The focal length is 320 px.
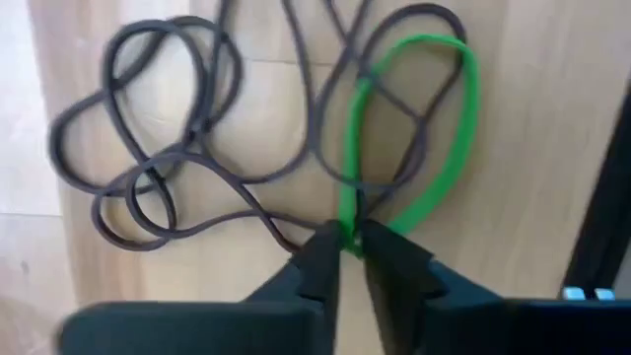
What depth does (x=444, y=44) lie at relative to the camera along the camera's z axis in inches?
3.77

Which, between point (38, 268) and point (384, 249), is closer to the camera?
point (384, 249)

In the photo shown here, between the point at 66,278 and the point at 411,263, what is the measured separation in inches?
4.93

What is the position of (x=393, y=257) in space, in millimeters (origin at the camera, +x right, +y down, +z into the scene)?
(18, 18, 75)

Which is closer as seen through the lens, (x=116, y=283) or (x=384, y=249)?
(x=384, y=249)

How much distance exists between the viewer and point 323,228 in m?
0.10

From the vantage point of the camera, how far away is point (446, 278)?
0.07 m

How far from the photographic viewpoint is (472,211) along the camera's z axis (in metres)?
0.11

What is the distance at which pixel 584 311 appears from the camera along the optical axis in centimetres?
3.5

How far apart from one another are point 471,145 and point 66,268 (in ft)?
0.49

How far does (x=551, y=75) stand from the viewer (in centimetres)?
9.9

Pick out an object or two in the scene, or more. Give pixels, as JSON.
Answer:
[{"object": "green rubber band", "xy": [415, 138]}]

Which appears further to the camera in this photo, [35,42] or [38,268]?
[38,268]

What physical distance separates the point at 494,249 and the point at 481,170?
0.03m

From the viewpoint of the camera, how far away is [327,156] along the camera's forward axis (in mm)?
105

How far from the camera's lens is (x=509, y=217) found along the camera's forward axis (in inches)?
4.45

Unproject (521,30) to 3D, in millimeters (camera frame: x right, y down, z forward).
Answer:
(61, -45, 95)

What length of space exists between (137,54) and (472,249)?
0.13 m
